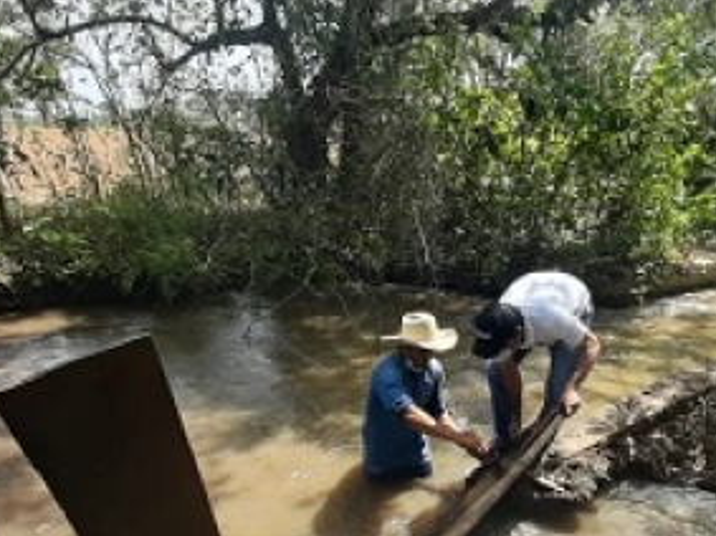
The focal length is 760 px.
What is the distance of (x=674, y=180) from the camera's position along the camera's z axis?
9.20 metres

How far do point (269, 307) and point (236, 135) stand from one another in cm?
207

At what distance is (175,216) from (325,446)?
4.44 metres

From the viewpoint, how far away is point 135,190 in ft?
30.7

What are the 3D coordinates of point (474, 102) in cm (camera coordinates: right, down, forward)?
(132, -184, 862)

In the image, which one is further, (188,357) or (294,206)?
(294,206)

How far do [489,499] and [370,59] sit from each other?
5700mm

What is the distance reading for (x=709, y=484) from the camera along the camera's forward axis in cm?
478

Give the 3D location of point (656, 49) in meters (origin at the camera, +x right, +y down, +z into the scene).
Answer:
(3.32, -2.41, 8.43)

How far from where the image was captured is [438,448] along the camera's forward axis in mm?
5582

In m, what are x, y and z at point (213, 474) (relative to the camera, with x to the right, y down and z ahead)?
(-1.02, 1.47, 5.36)

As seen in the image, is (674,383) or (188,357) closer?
(674,383)

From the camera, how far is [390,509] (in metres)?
4.82

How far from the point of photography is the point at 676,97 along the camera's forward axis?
8.50m

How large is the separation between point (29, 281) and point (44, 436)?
696 cm

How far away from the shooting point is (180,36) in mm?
9313

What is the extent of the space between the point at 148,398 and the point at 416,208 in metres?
6.43

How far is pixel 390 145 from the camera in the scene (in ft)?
28.7

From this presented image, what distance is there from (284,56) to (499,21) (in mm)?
2506

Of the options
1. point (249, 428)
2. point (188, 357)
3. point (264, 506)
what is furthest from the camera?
point (188, 357)

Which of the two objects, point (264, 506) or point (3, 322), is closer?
point (264, 506)

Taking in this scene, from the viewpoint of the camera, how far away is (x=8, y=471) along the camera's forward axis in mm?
5441

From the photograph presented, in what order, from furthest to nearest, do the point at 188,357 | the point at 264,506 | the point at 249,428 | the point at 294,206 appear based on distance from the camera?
1. the point at 294,206
2. the point at 188,357
3. the point at 249,428
4. the point at 264,506
